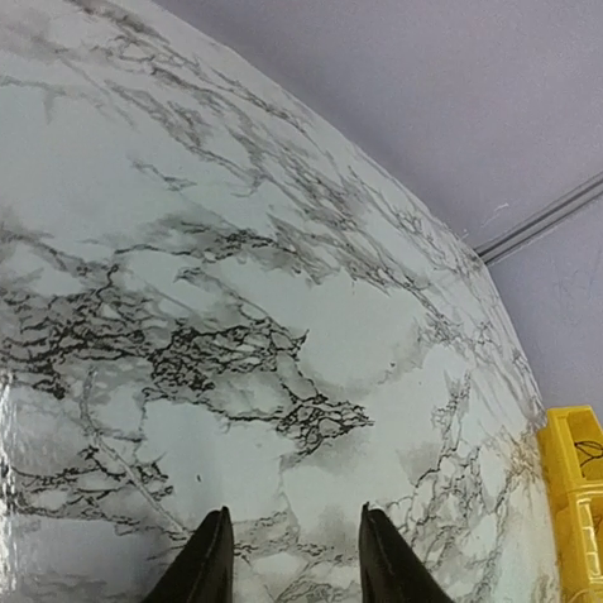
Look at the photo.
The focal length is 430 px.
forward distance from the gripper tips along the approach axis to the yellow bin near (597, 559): 11.8 cm.
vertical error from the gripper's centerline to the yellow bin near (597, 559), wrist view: 28.8 cm down.
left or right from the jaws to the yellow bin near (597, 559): Right.
